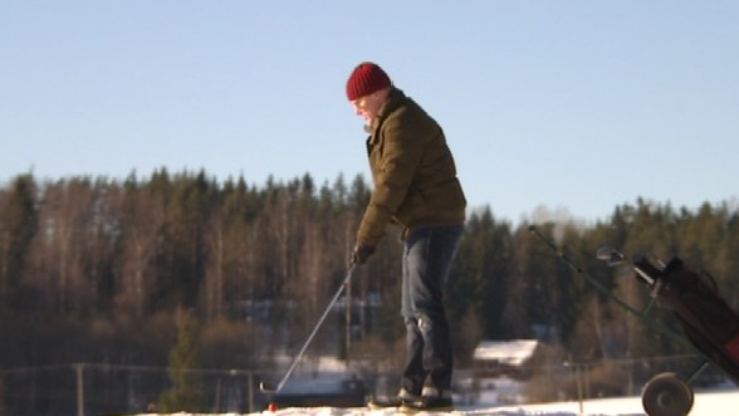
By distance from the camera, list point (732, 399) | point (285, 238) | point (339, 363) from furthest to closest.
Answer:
1. point (285, 238)
2. point (339, 363)
3. point (732, 399)

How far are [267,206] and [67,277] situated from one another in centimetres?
1226

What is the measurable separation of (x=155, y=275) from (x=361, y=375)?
1561cm

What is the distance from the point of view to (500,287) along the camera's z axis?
69.4m

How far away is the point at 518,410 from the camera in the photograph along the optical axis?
8223 millimetres

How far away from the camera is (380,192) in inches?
298

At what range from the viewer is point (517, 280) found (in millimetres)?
69948

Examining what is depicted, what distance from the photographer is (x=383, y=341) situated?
199ft

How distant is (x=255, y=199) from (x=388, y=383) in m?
25.2

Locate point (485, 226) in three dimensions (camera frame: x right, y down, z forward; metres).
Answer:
(5.68, 0.92, 72.92)

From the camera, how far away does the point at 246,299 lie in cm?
6931

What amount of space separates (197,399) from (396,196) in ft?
124

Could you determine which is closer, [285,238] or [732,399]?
[732,399]

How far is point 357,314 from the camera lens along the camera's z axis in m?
66.2

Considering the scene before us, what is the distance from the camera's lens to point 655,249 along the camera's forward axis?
215ft

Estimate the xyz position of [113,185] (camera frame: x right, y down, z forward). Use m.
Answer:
(-12.63, -1.12, 73.95)

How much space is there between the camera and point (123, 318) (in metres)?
64.4

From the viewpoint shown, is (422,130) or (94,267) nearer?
(422,130)

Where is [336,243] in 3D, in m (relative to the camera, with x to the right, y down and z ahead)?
(-1.50, 1.58, 67.21)

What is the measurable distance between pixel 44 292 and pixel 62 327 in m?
2.48

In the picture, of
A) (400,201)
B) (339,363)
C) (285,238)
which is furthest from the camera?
(285,238)

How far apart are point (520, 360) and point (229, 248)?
16.0m

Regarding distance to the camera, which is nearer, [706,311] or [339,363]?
[706,311]
